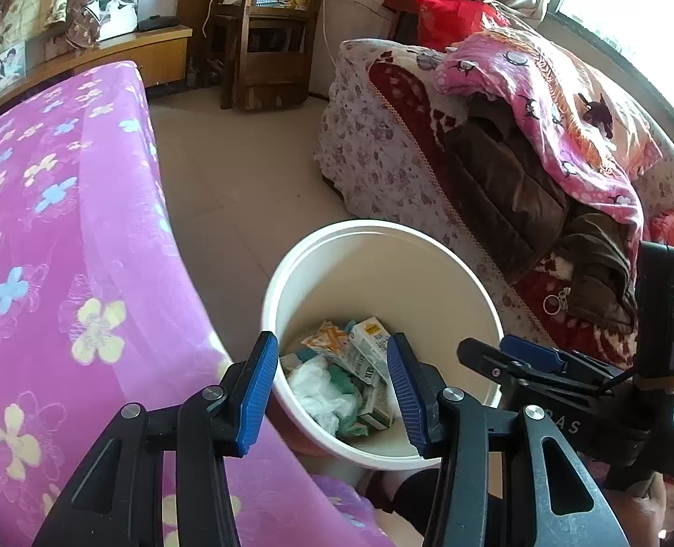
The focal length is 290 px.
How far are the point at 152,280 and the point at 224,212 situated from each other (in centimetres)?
67.1

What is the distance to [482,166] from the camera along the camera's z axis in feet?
1.303

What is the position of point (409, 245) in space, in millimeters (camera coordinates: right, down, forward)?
(88, -34, 340)

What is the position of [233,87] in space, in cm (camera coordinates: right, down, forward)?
(-44.6, -80.7, 98.9)

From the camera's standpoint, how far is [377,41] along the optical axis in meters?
0.530

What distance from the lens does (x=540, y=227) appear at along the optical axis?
375 mm

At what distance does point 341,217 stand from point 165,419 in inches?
31.69

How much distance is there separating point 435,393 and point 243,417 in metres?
0.058

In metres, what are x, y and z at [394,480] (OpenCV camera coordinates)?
(0.097, 0.344, 0.377)

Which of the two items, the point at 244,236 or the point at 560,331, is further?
the point at 244,236

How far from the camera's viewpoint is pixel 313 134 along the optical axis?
3.614ft

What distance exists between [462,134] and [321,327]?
397 millimetres

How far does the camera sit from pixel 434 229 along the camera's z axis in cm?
57.5

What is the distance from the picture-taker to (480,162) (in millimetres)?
397

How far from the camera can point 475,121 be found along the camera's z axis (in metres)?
0.377

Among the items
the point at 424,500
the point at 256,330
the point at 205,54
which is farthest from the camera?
the point at 205,54

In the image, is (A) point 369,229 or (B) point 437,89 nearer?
(A) point 369,229

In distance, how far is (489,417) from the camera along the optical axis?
0.069 meters

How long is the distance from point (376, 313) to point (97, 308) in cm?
39.6

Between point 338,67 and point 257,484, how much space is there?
2.705ft

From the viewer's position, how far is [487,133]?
1.238ft

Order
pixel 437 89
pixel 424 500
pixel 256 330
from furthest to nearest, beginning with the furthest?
pixel 256 330
pixel 437 89
pixel 424 500
